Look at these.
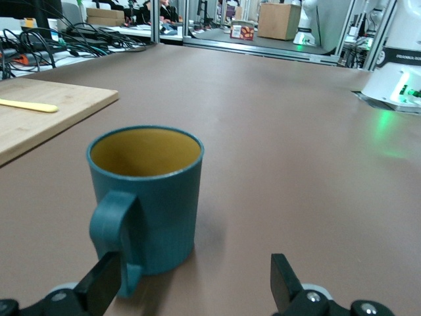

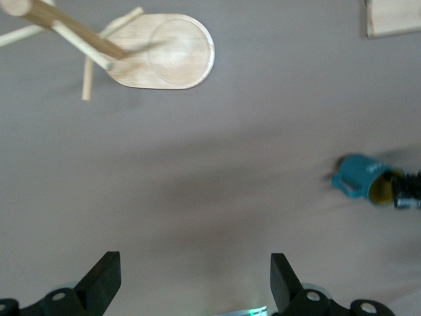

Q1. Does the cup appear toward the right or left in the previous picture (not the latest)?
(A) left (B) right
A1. (A)

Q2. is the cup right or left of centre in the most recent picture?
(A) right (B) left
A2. (A)

